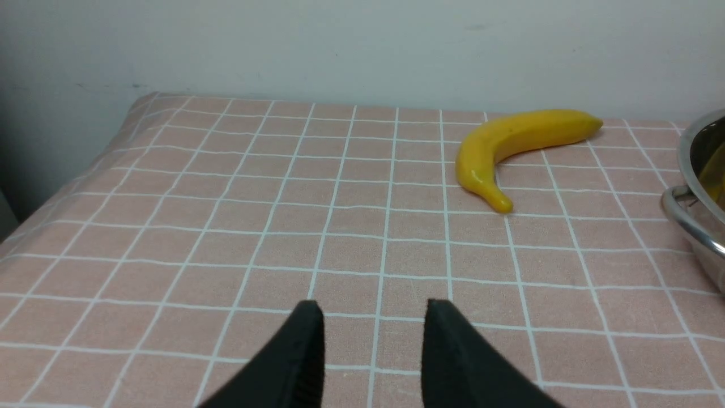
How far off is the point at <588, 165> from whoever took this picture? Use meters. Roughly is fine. 0.47 meters.
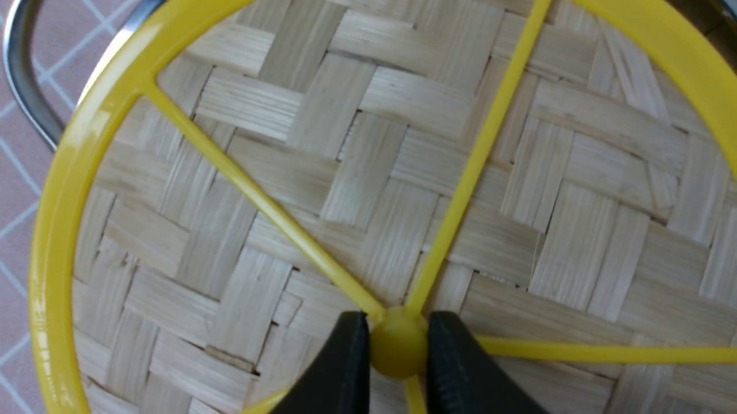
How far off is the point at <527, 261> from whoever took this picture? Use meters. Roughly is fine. 0.13 meters.
